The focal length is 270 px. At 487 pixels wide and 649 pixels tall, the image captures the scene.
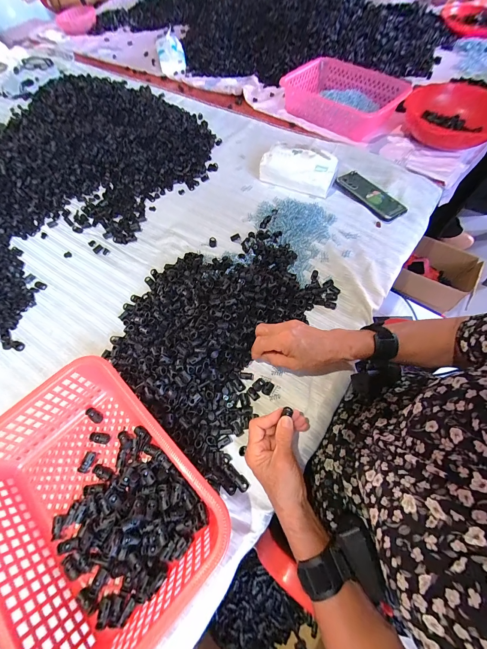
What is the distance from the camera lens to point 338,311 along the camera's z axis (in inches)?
18.82

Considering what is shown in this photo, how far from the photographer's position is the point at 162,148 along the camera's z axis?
0.639 meters

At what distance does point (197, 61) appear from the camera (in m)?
0.879

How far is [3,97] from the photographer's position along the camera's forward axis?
0.873 metres

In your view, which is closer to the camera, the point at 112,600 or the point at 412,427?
the point at 412,427

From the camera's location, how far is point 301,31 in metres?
0.833

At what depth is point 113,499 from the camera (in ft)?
1.112

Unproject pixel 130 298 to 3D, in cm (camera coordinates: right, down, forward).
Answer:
(-21.2, -4.9, 50.1)

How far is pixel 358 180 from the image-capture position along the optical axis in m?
0.625

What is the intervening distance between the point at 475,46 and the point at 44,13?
235.6 cm

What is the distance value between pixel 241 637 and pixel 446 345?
0.778m

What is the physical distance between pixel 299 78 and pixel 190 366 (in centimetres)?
87.7

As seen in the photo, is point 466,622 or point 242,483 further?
point 242,483

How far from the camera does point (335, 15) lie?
832 millimetres

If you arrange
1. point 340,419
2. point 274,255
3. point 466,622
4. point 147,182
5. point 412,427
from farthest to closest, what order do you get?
point 147,182 > point 274,255 > point 340,419 > point 412,427 > point 466,622

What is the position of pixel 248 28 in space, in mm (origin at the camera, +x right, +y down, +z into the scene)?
(17, -928, 842)

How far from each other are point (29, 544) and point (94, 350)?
0.258 metres

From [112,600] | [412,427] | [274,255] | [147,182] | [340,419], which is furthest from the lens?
[147,182]

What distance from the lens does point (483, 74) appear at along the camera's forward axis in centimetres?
87.5

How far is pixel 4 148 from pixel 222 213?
51.5cm

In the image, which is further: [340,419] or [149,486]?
[340,419]

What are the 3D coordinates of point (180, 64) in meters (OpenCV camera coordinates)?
(-0.205, -0.853, 0.879)

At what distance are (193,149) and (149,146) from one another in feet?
0.345
